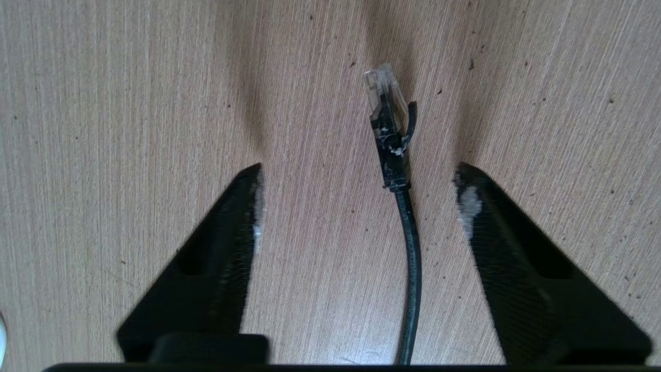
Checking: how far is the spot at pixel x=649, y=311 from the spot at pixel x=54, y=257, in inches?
About 9.8 in.

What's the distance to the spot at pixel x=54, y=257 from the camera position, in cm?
About 14.2 cm.

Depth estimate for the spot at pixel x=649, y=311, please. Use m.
About 0.134 m.

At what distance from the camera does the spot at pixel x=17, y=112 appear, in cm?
About 12.5 cm.

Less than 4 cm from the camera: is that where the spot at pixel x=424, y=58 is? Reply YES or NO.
NO.

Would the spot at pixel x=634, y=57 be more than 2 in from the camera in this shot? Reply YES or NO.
YES.

